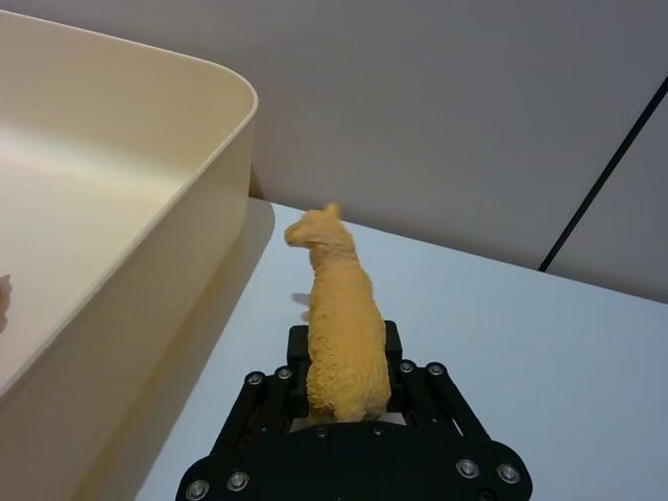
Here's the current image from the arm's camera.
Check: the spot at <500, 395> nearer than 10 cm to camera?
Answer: No
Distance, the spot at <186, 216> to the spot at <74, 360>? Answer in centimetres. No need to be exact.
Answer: Just about 6 cm.
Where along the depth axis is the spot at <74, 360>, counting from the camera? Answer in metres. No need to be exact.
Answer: The camera is 0.11 m from the spot at <74, 360>.
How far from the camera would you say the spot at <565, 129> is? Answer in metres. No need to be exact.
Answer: Somewhere near 0.22 m.
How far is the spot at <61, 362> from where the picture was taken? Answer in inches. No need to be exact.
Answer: The spot at <61, 362> sits about 4 in away.
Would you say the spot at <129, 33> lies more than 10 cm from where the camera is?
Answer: Yes
